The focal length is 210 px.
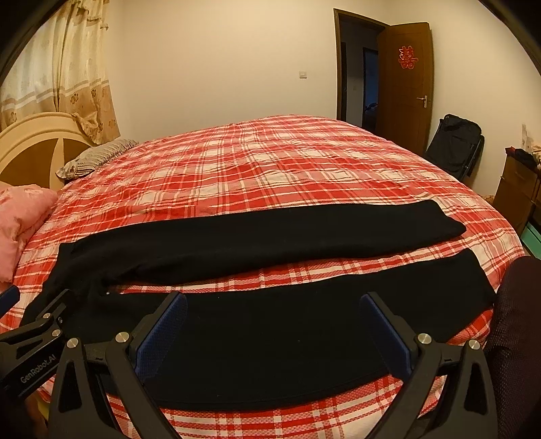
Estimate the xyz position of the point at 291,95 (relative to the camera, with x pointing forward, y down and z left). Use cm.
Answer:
(194.9, -152.6, -20.9)

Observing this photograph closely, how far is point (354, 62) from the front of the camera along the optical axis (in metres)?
2.84

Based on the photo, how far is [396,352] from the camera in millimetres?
63

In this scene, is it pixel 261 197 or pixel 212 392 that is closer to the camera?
pixel 212 392

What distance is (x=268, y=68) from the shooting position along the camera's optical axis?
5.600 ft

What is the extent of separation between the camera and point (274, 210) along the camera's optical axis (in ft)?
1.22

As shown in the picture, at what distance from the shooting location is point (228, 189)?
0.47 m

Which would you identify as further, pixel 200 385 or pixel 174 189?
pixel 174 189

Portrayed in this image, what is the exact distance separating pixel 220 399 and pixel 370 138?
3.486 feet

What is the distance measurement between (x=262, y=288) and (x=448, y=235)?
351 millimetres

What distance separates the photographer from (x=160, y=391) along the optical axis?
0.453 ft

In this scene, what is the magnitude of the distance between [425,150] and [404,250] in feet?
7.88

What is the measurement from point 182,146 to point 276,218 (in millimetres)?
816

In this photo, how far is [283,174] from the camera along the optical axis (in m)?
0.50

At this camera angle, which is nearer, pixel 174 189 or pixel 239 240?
pixel 239 240

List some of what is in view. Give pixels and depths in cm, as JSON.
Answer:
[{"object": "pants", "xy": [271, 236], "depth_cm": 31.5}, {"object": "bedspread", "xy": [271, 162], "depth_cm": 57.3}]

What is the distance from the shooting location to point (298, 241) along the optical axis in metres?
0.30

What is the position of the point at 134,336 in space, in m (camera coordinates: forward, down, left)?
(0.065, 0.044, 0.058)
